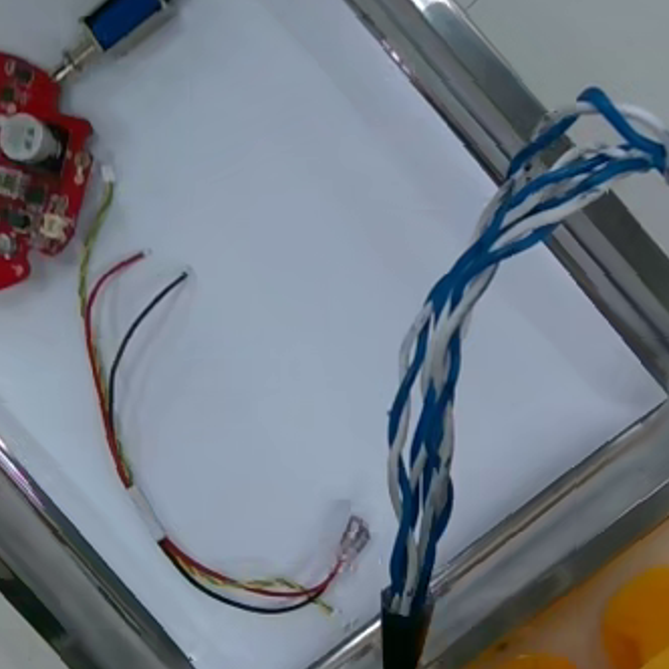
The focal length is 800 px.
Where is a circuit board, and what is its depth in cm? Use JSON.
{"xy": [23, 174], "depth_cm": 29.0}
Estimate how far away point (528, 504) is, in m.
0.300
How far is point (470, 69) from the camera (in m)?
0.252
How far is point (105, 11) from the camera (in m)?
0.274
